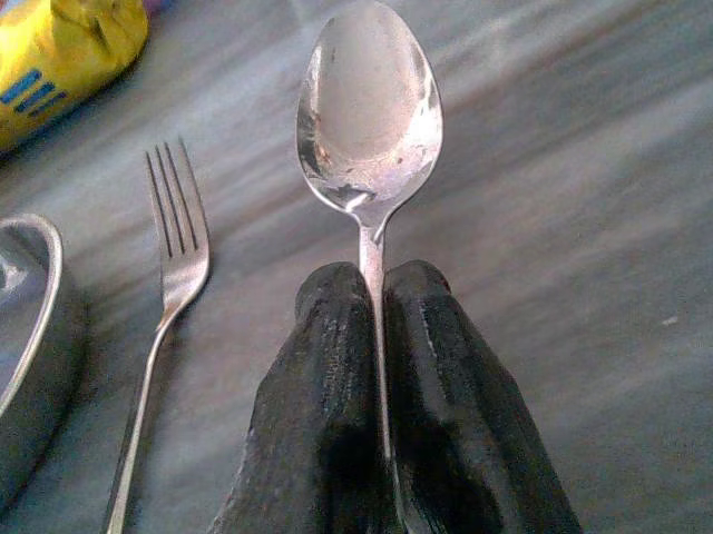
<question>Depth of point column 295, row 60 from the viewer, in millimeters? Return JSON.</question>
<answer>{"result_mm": 212}</answer>
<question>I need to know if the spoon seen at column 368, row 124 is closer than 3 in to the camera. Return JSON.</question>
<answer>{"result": false}</answer>
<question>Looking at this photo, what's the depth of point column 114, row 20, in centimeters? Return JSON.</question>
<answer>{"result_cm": 31.4}</answer>
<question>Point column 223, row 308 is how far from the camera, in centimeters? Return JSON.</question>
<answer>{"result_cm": 13.5}</answer>
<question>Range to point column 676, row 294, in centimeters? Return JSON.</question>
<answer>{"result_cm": 8.4}</answer>
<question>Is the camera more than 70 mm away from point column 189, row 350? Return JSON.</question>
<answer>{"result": true}</answer>
